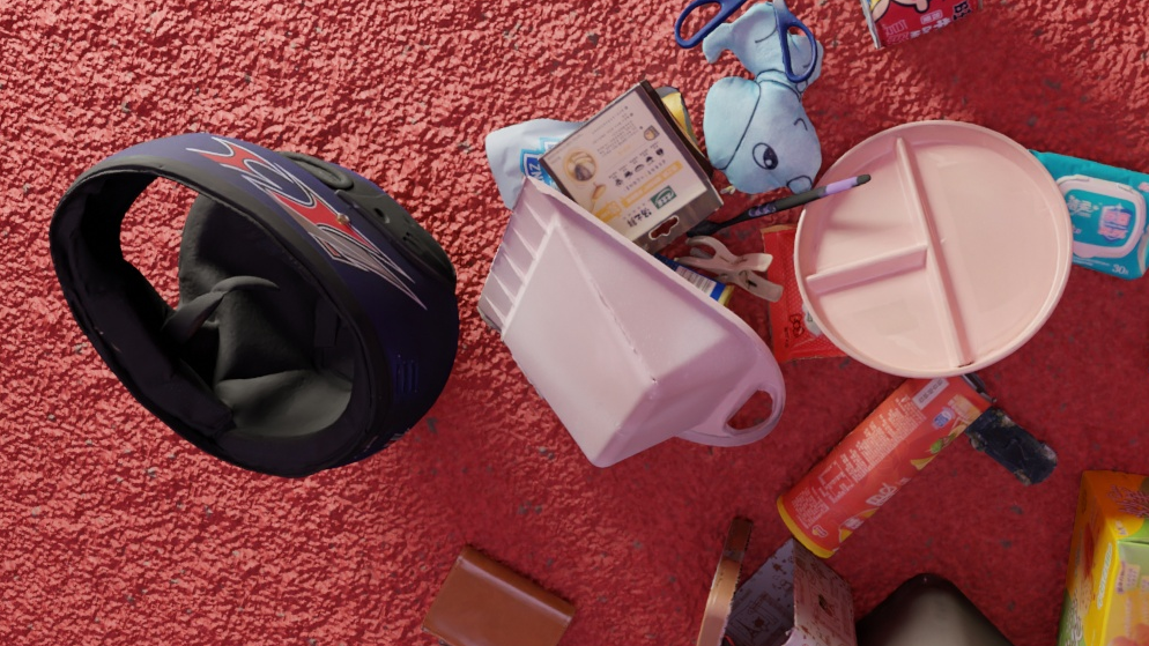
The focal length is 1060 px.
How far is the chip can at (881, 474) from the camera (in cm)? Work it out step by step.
Edge pixels: (794, 537), (964, 377)
Real size across the line of sight ≈ 21.3 cm
Size in pixels = √((964 - 794)² + (537 - 377)²) = 233 px
Depth = focal length · real size / size in pixels = 1060 · 21.3 / 233 = 96.9 cm
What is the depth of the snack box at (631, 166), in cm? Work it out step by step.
Edge pixels: (592, 116), (682, 235)
Real size across the line of sight ≈ 12.9 cm
Size in pixels = √((682 - 592)² + (235 - 116)²) = 149 px
Depth = focal length · real size / size in pixels = 1060 · 12.9 / 149 = 91.8 cm
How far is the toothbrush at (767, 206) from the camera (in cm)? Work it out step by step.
Edge pixels: (687, 235), (871, 178)
Real size across the line of sight ≈ 16.9 cm
Size in pixels = √((871 - 687)² + (235 - 178)²) = 193 px
Depth = focal length · real size / size in pixels = 1060 · 16.9 / 193 = 92.8 cm
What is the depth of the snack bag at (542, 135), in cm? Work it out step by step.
Edge pixels: (492, 173), (688, 111)
Real size across the line of sight ≈ 18.7 cm
Size in pixels = √((688 - 492)² + (173 - 111)²) = 206 px
Depth = focal length · real size / size in pixels = 1060 · 18.7 / 206 = 96.2 cm
